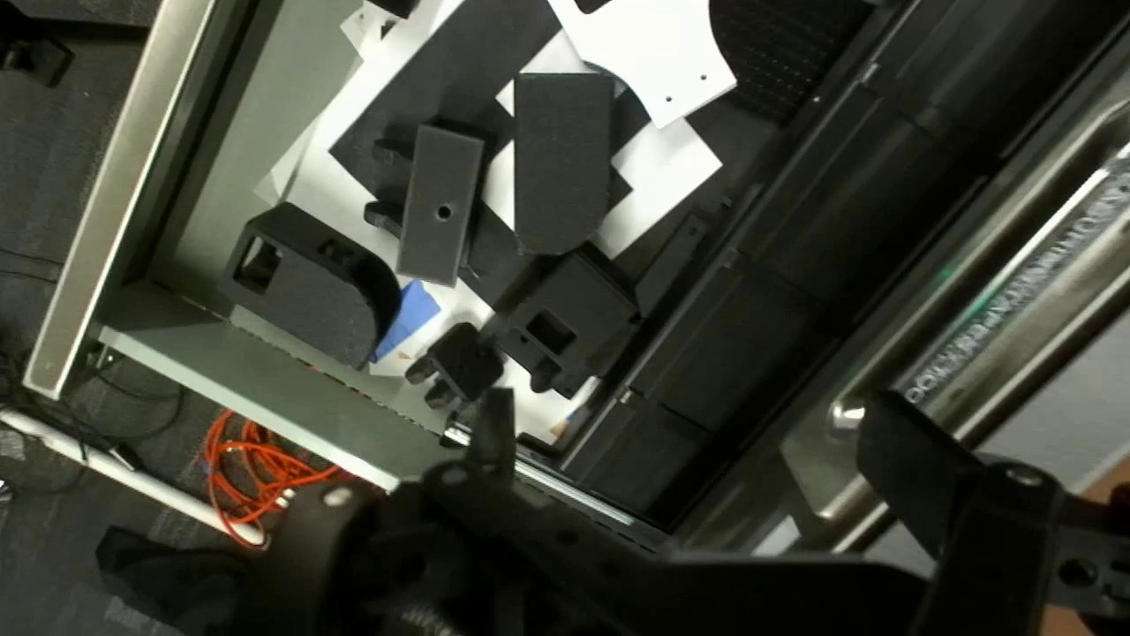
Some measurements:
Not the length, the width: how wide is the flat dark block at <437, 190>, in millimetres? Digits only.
32
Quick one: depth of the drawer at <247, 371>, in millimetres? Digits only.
351
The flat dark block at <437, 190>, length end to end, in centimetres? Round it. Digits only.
7
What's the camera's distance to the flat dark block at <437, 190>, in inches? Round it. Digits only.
12
